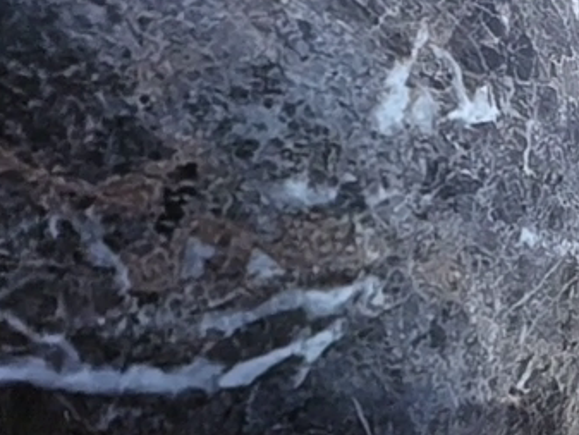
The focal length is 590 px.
| pixel (24, 428) observed depth | 74mm |
| camera proximity pixel (576, 208) vs pixel (296, 85) | Pixel (296, 85) |
| further back: pixel (485, 18) or pixel (378, 31) | Pixel (485, 18) |
| depth reading for pixel (504, 188) | 143mm |
| dist pixel (378, 31) to pixel (24, 428) | 95mm |
| camera-to-pixel (572, 231) distance | 169mm |
| distance pixel (504, 188) to pixel (572, 231) | 44mm |
